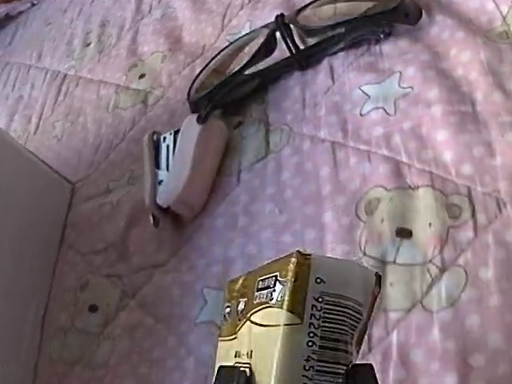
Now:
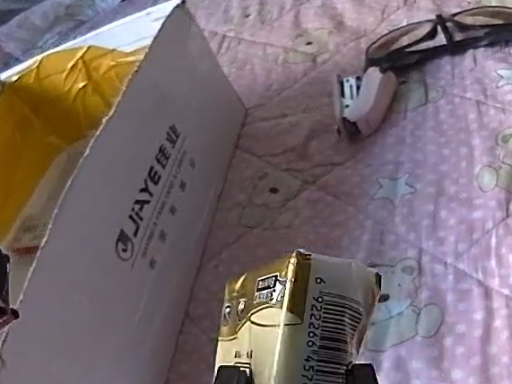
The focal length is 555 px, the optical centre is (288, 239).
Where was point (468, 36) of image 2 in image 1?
[320, 39]
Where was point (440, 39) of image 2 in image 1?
[282, 51]
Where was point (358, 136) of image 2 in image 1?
[180, 222]
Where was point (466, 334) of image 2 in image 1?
out of view
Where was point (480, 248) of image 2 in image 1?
out of view
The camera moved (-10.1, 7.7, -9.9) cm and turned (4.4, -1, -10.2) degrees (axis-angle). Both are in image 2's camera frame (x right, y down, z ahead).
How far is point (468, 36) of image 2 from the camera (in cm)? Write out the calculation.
Same point in image 1: (320, 39)
Lens distortion: too large to triangulate
Depth ~ 39.8 cm
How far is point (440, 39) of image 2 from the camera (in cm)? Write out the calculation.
Same point in image 1: (282, 51)
Lens distortion: too large to triangulate
Depth ~ 40.7 cm
